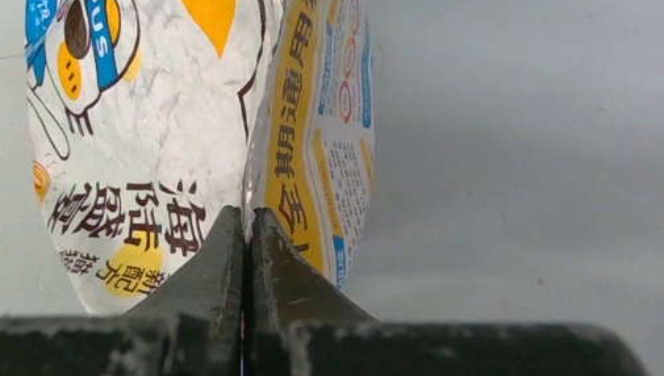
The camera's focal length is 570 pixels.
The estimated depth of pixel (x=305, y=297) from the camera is 9 centimetres.
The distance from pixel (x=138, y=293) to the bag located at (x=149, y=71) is 7 centimetres.
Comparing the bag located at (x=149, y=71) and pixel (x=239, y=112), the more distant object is the bag located at (x=149, y=71).
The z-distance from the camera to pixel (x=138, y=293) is 18 centimetres.
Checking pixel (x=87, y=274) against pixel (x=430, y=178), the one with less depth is pixel (x=87, y=274).
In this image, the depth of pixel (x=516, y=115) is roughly 46 centimetres.
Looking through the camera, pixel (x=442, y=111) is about 44 centimetres away.
